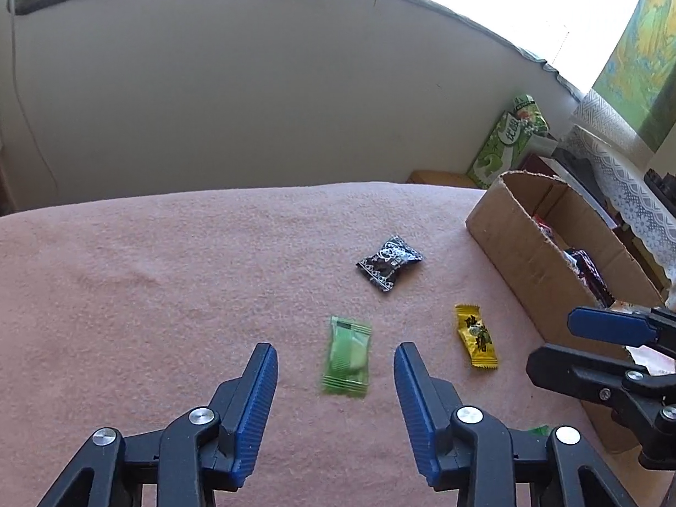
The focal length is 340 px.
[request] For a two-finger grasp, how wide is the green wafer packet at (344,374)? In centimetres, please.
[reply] 2.2 centimetres.
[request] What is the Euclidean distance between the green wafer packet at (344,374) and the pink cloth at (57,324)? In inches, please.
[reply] 6.4 inches.
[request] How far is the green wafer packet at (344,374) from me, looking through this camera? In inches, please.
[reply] 6.9 inches.
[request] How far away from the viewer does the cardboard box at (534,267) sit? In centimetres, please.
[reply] 23.0 centimetres.
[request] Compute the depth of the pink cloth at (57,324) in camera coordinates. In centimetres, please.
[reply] 13.6 centimetres.
